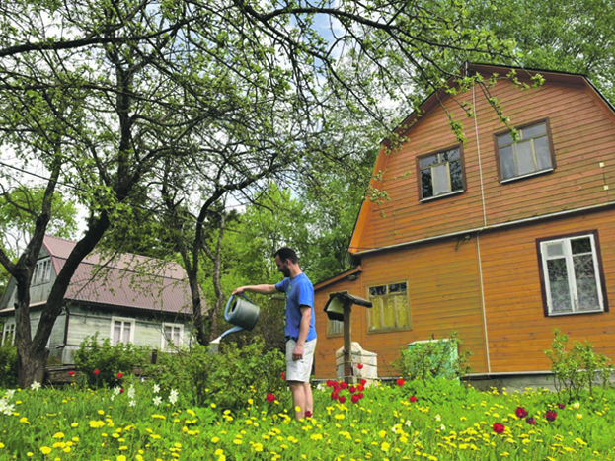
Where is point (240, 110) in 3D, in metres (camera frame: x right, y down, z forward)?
(-1.05, -1.88, 8.28)

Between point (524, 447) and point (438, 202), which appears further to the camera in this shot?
point (438, 202)

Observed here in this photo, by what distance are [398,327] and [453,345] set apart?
474 centimetres

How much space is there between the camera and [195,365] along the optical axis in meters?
5.47

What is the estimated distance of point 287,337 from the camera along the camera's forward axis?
5386mm

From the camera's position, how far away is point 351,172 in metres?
9.12

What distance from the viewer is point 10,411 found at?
417cm

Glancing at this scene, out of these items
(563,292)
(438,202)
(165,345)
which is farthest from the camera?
(165,345)

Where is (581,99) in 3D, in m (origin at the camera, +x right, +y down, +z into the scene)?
(6.21, -2.97, 11.89)

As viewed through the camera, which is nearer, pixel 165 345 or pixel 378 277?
pixel 378 277

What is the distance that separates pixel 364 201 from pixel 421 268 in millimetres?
2627

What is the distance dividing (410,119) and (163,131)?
8.62 metres

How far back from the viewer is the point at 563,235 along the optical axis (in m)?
11.5

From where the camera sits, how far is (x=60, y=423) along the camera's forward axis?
4.13m

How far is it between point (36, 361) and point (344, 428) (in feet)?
29.2

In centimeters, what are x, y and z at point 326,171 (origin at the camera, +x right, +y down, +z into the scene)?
(33, -103, 916)

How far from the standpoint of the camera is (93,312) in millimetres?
25518

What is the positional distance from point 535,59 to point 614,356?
13561 mm

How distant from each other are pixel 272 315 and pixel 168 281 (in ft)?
34.3

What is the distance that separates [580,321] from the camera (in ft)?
35.4

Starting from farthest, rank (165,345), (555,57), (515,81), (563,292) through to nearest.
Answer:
1. (165,345)
2. (555,57)
3. (563,292)
4. (515,81)

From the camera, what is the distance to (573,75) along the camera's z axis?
39.2 ft

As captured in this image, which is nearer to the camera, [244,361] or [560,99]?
[244,361]
